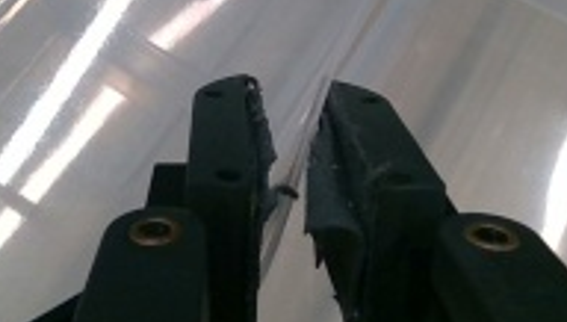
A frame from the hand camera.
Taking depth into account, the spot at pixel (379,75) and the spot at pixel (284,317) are 12 cm apart.
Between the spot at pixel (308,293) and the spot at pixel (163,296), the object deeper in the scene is the spot at pixel (308,293).
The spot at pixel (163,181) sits 9 cm from the camera.
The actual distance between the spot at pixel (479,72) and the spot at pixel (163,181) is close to 26 cm.
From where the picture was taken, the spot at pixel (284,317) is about 28 cm away.
